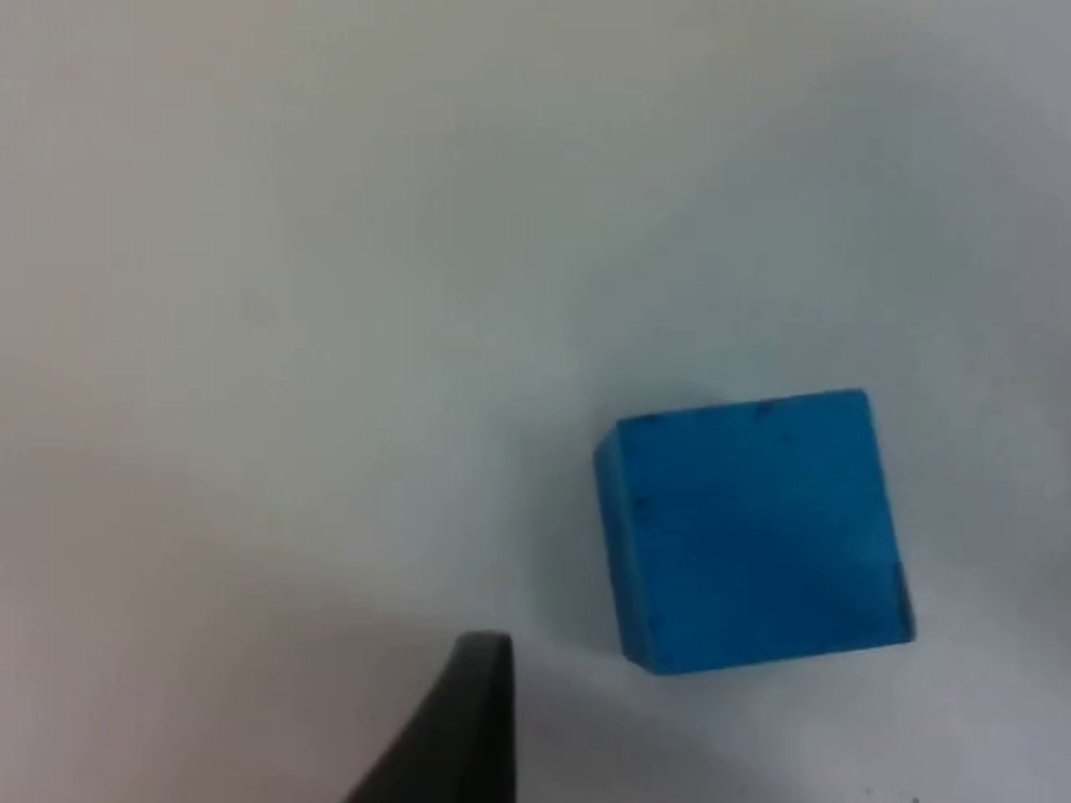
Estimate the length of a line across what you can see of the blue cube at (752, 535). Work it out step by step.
Real size ~ 4.6 cm
Edge pixels: (735, 405), (770, 660)
Apparent size = sqrt((770 - 735)**2 + (660 - 405)**2) = 257 px
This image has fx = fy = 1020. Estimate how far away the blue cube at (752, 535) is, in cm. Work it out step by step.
Depth = focal length * real size / apparent size = 1020 * 4.6 / 257 = 18.3 cm
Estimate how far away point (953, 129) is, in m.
0.26
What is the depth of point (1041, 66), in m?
0.26
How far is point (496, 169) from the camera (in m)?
0.25
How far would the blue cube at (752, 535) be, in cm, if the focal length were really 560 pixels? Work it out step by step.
Depth = focal length * real size / apparent size = 560 * 4.6 / 257 = 10.0 cm
